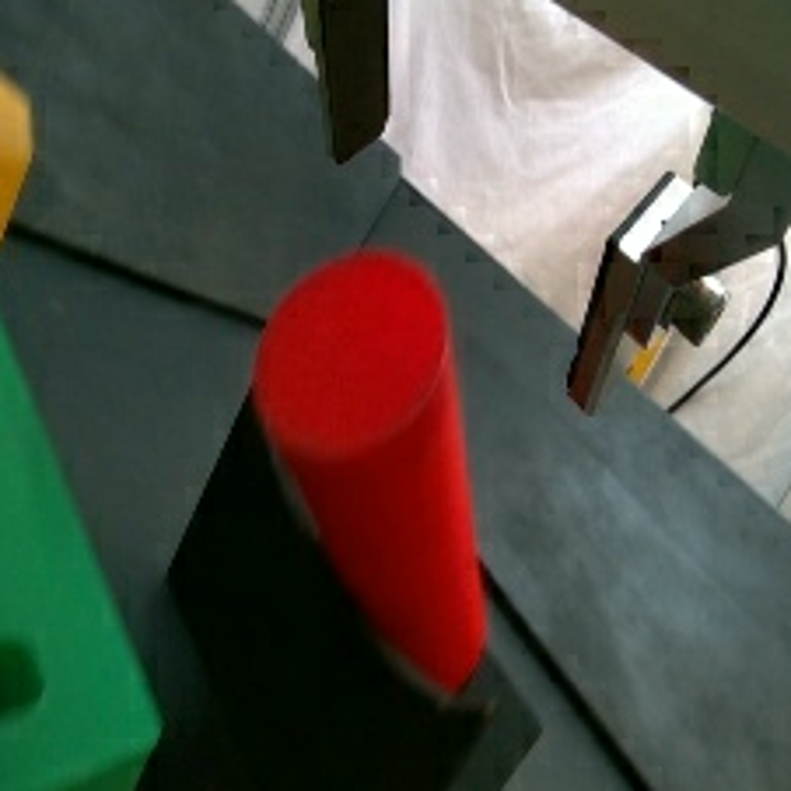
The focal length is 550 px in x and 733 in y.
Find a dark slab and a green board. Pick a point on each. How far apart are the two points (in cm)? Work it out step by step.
Dark slab: at (176, 141), depth ~ 40.7 cm
Green board: at (71, 708), depth ~ 10.3 cm
Offset in the image plane ~ 20.6 cm
Depth offset = 40.7 - 10.3 = 30.4 cm
Distance = sqrt(offset in the image plane**2 + depth offset**2) = sqrt(20.6**2 + 30.4**2) = 36.7 cm
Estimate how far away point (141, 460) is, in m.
0.252
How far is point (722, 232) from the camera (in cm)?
9.1
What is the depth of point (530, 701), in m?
0.315
